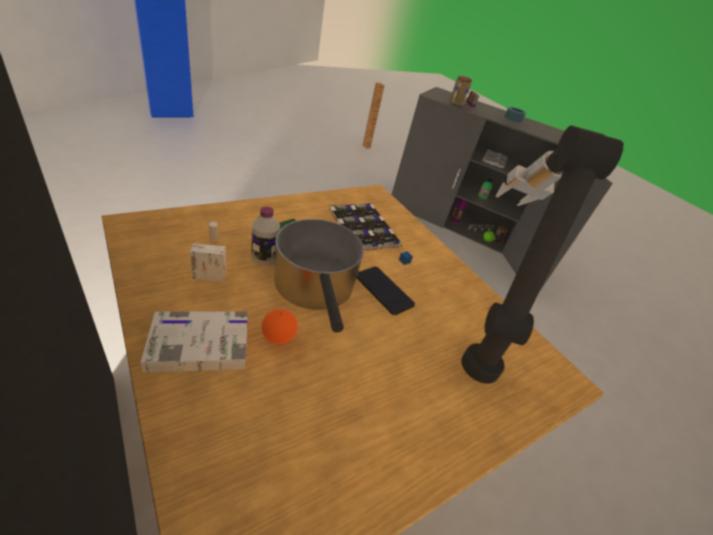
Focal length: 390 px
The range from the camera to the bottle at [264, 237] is 90.7 cm.
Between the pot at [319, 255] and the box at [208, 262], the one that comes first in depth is the box.
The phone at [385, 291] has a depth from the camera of 96.3 cm.
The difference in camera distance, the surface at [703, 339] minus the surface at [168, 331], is 148.7 cm.
